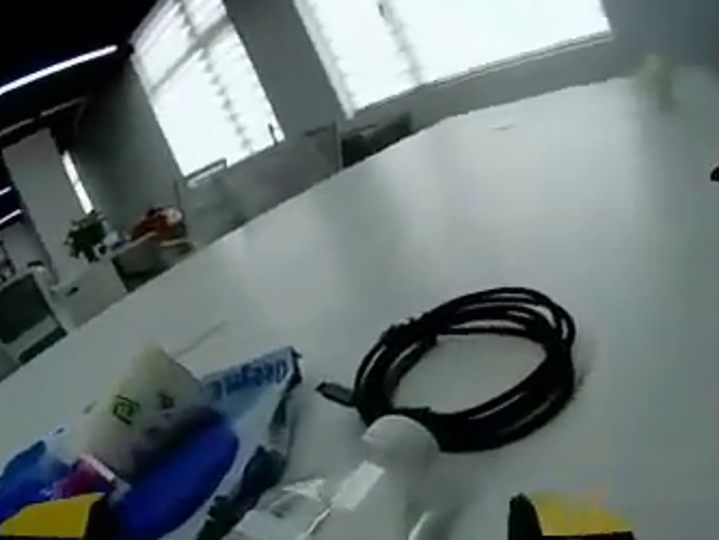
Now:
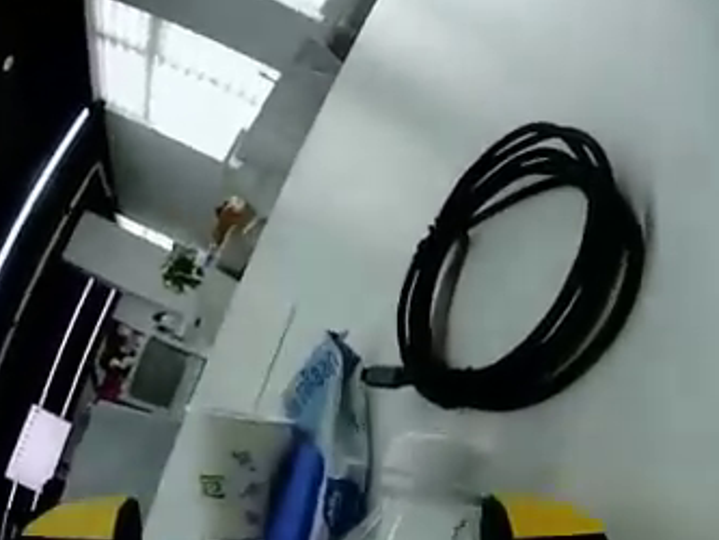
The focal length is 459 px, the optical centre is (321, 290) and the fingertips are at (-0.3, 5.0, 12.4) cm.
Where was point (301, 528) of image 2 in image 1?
[205, 477]
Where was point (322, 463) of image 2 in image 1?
[237, 439]
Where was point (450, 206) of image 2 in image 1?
[435, 313]
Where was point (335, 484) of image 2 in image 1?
[262, 453]
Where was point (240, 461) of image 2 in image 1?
[163, 403]
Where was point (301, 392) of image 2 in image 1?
[229, 382]
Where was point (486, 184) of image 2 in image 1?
[471, 312]
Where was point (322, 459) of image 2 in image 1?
[237, 437]
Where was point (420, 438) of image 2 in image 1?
[407, 422]
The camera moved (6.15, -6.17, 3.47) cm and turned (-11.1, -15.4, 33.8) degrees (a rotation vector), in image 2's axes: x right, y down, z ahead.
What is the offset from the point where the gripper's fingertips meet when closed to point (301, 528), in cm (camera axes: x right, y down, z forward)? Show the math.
Same point in image 1: (205, 477)
Lens distortion: significant, but it mostly cancels in the depth
With the camera's turn undone = (205, 477) rotated by (11.1, 15.4, -33.8) degrees = (418, 380)
Shift in y = 380 - 528 = -148 px
Pixels from centre = 380 - 290 = 90 px
Depth = (focal length * move down - pixels from centre * move ahead) / shift = (459 * (-6.17) - 90 * 3.47) / (-148) = (-2832.03 - 312.3) / (-148) = -3144.33 / (-148) = 21.2 cm
Right of the camera ≈ -1.0 cm
Down from the camera ≈ 12.1 cm
Offset = (right, down, depth) - fingertips = (-1.0, 12.1, 21.2) - (-0.3, 5.0, 12.4) = (-0.7, 7.1, 8.8) cm
Between the fingers? no
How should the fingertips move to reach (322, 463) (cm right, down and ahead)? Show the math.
Same point in image 1: (237, 439)
Lens distortion: small
With the camera's turn undone = (237, 439) rotated by (11.1, 15.4, -33.8) degrees = (424, 336)
Shift in y = 336 - 463 = -127 px
Pixels from centre = 336 - 290 = 46 px
Depth = (focal length * move down - pixels from centre * move ahead) / shift = (459 * (-6.17) - 46 * 3.47) / (-127) = (-2832.03 - 159.62) / (-127) = -2991.65 / (-127) = 23.6 cm
Right of the camera ≈ 0.1 cm
Down from the camera ≈ 9.3 cm
Offset = (right, down, depth) - fingertips = (0.1, 9.3, 23.6) - (-0.3, 5.0, 12.4) = (0.4, 4.3, 11.2) cm
Between the fingers? no
